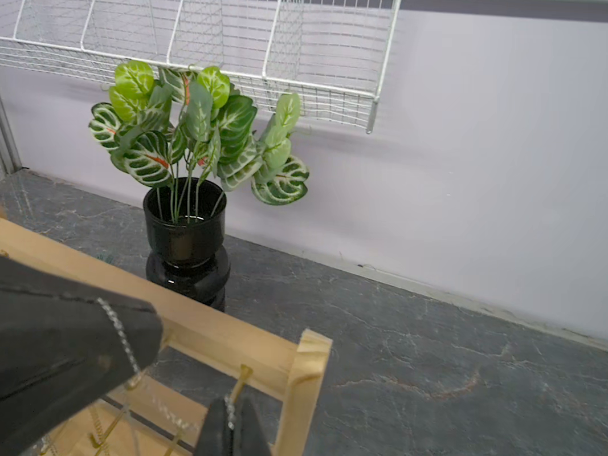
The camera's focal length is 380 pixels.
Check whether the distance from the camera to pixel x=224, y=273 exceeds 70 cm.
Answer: no
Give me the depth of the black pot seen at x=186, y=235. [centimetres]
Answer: 38.0 cm
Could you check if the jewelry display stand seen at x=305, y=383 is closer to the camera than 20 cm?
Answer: yes
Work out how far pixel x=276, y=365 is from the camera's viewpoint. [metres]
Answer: 0.166 m
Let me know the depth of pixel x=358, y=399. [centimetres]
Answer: 47.1 cm
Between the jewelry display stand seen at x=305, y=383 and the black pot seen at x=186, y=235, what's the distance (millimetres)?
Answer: 257 mm
